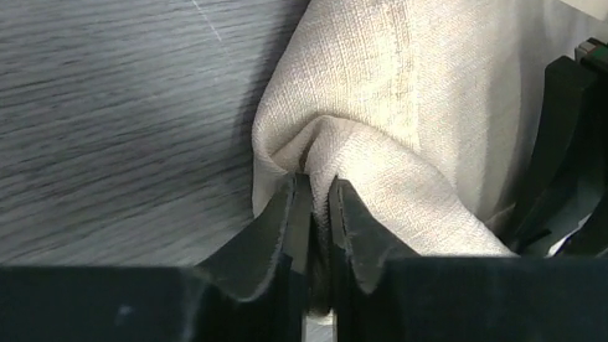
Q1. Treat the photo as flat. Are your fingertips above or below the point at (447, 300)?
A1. above

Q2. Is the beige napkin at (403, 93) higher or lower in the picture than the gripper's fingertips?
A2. higher

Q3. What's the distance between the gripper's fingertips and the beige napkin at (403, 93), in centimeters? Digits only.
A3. 4.9

